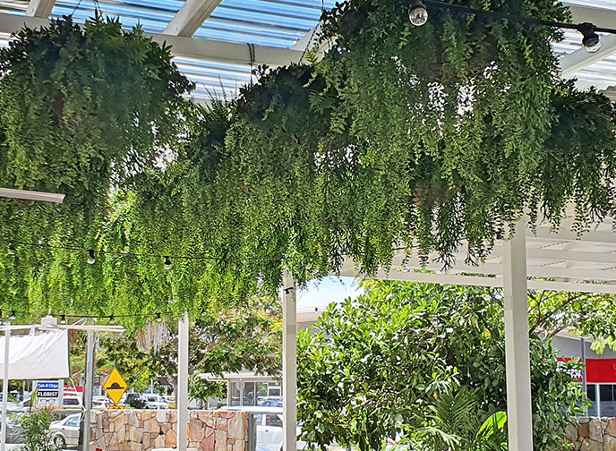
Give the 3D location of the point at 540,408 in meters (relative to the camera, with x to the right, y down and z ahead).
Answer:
(2.89, 2.28, 11.97)

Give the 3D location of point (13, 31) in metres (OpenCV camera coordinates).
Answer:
(-1.34, -0.88, 4.37)

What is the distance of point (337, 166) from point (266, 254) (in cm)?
129

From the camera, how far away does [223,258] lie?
5331mm

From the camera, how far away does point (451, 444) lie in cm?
709

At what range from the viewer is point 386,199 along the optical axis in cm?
406

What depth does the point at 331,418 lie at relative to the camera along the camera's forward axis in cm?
1114

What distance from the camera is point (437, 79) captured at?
10.9 ft

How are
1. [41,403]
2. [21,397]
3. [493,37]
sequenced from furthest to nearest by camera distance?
[21,397], [41,403], [493,37]

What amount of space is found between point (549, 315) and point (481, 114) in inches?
405

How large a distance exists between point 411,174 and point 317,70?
0.60m

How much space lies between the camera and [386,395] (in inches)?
450

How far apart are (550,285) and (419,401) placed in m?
2.05

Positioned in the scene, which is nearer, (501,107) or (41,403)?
(501,107)

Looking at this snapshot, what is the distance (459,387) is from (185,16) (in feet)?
15.1

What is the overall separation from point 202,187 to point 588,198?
64.5 inches

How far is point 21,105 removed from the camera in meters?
3.66

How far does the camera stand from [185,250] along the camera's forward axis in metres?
5.11

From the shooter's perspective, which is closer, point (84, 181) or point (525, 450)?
point (84, 181)

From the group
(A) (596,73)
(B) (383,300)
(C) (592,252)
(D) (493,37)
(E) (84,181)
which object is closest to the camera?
(D) (493,37)

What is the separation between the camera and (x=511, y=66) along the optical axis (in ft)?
10.6

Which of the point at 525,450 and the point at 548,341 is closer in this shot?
the point at 525,450

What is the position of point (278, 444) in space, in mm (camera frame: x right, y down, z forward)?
(-534, 3902, 17007)
